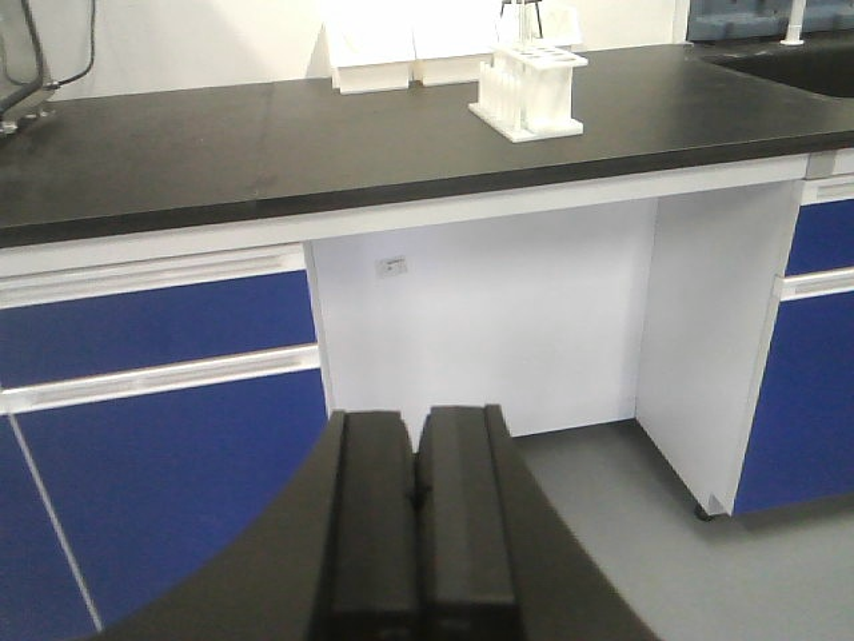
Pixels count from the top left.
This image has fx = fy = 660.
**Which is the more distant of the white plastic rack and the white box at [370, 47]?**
the white box

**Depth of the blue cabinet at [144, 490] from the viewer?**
approx. 0.924 metres

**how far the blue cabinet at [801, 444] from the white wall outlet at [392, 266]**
approx. 0.757 metres

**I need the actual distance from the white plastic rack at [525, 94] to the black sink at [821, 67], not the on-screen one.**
approx. 0.843 metres

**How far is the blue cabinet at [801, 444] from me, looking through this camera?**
approx. 1.098 metres

